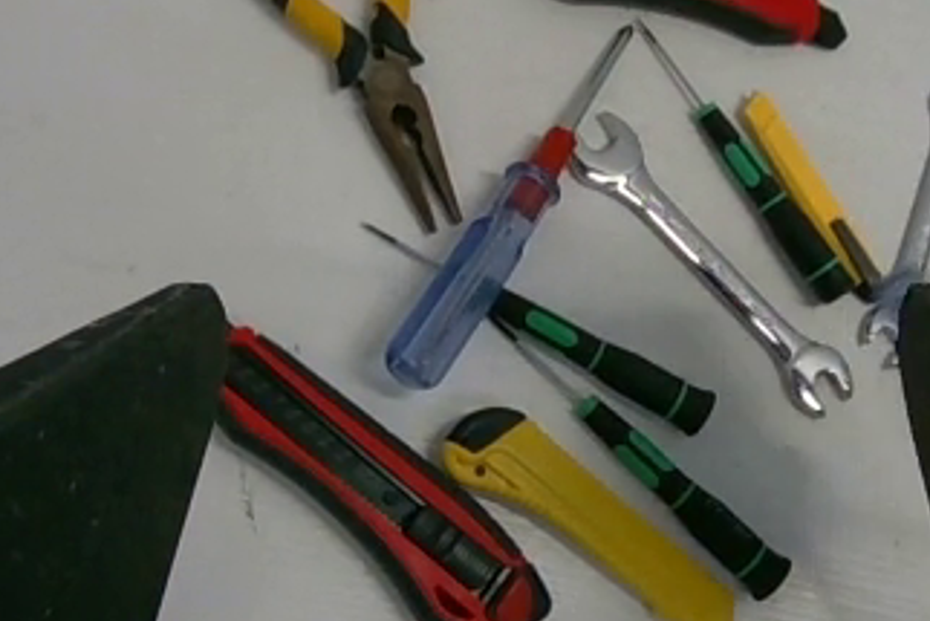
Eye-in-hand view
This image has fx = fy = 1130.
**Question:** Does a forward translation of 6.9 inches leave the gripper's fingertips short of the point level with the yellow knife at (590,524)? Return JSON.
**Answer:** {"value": false}

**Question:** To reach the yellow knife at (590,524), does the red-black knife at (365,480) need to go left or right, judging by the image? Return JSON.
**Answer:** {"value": "right"}

